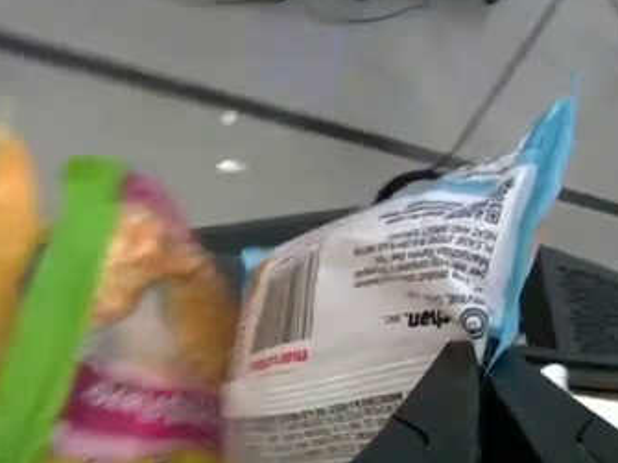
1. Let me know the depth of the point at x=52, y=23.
163.2 centimeters
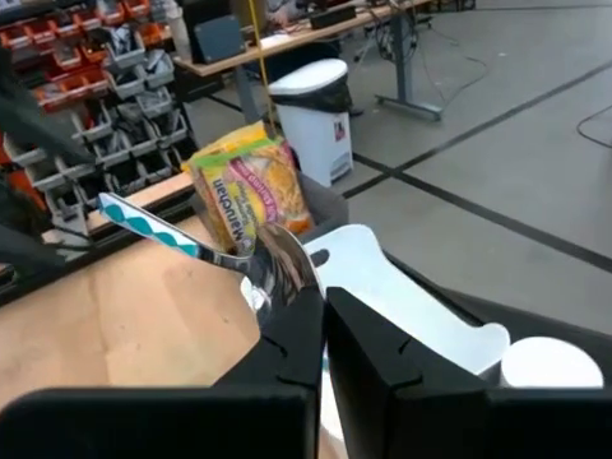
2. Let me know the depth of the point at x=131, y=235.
62.7 centimeters
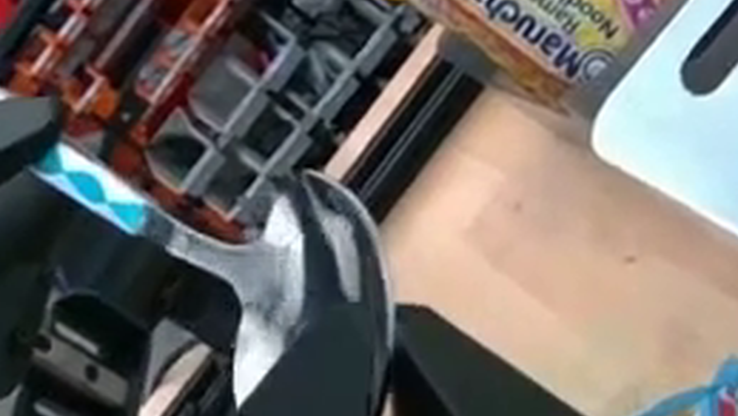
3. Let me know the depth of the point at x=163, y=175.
240.1 centimeters
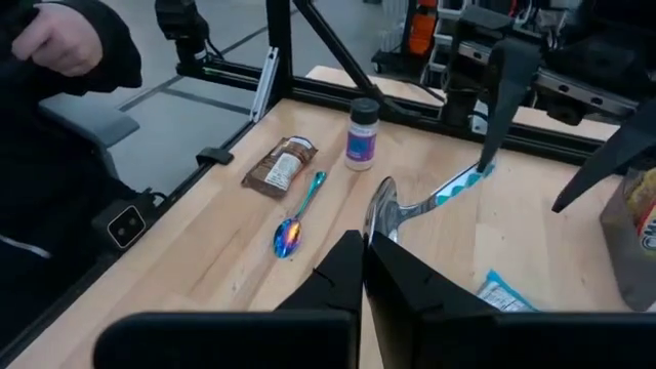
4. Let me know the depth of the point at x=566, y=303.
39.0 centimeters
